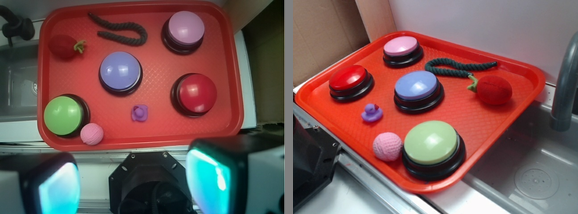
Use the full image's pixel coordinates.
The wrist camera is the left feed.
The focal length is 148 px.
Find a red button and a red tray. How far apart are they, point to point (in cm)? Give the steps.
Red button: at (194, 93), depth ≈ 25.7 cm
Red tray: at (142, 141), depth ≈ 27.6 cm
Offset across the image ≈ 12.7 cm
Depth offset = 27.6 - 25.7 = 1.9 cm
Distance = √(offset across the image² + depth offset²) = √(12.7² + 1.9²) = 12.8 cm
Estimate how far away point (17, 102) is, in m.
0.301
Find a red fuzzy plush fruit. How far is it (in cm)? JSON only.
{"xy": [63, 46], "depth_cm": 26.4}
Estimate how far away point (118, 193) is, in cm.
26.5
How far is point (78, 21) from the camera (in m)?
0.300
